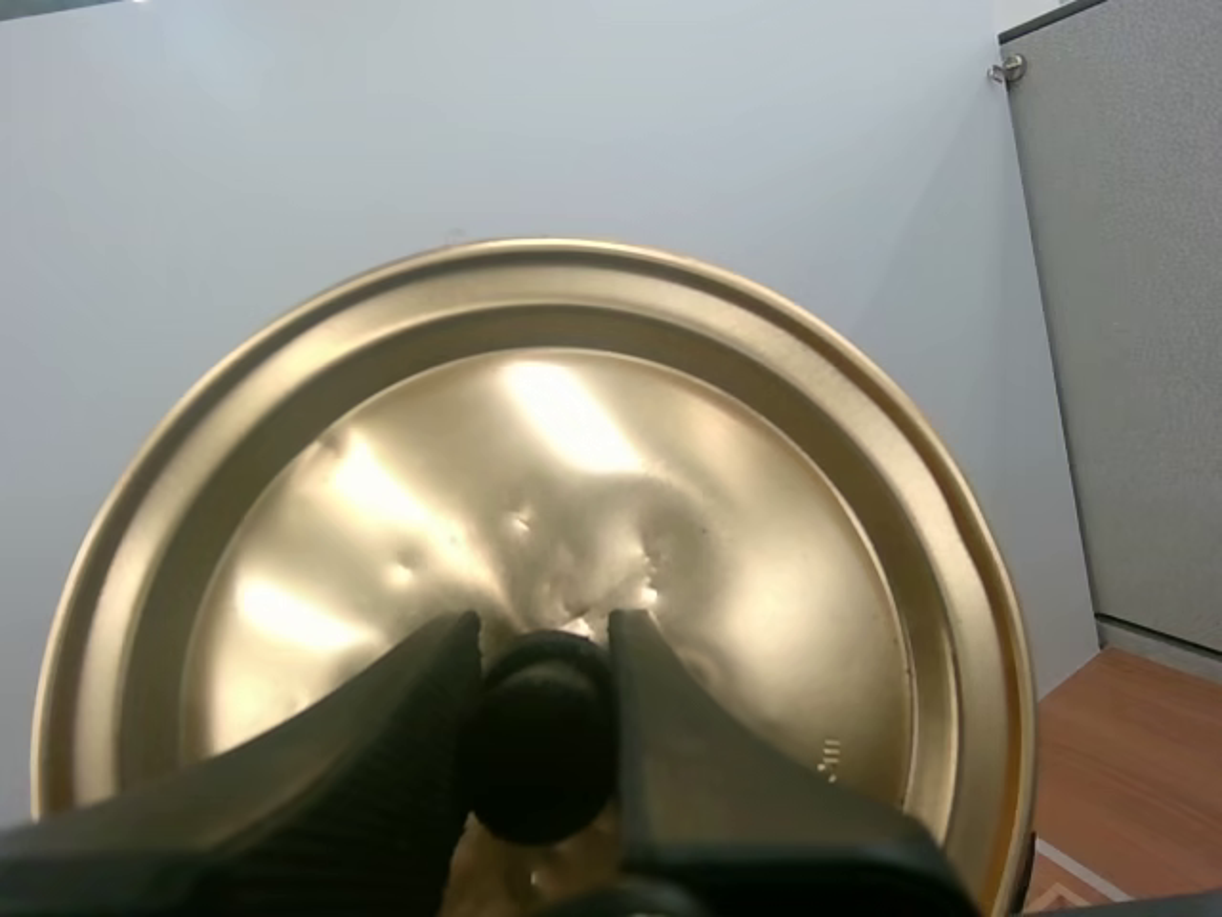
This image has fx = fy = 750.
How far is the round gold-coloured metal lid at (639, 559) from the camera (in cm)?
13.3
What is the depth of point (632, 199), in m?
0.504
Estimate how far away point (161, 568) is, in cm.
13.1
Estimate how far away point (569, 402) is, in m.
0.141
